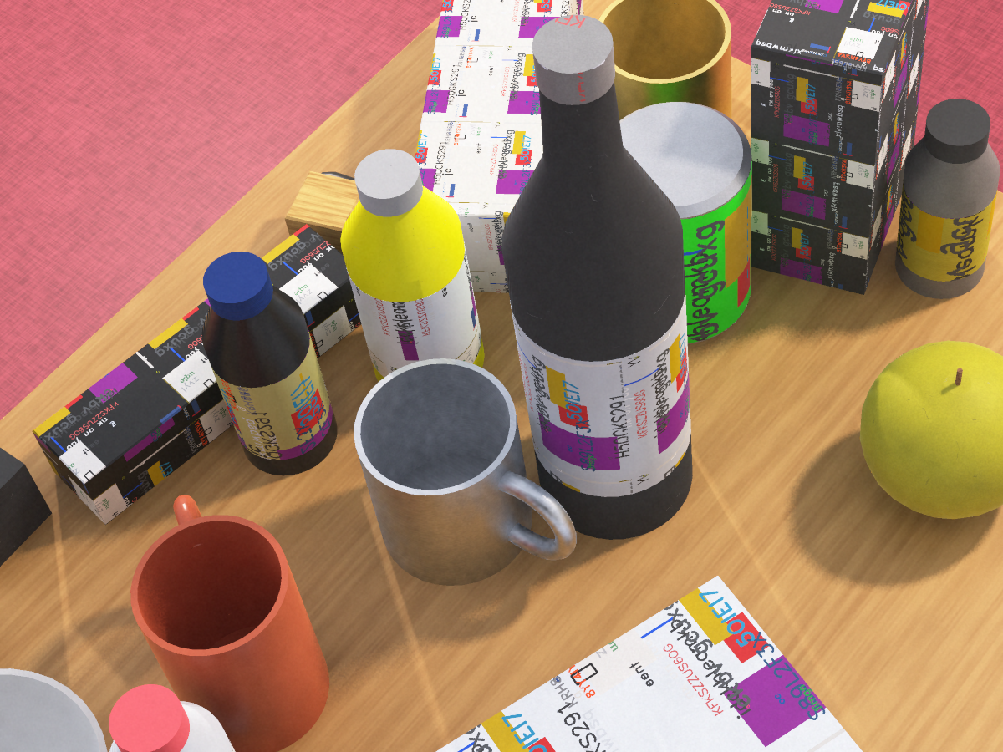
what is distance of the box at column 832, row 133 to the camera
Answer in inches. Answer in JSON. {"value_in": 36.7}
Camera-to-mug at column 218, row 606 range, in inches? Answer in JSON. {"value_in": 36.3}
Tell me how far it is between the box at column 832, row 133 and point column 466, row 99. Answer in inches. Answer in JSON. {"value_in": 8.2}
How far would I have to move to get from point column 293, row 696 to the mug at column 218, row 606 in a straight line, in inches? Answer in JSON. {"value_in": 2.5}
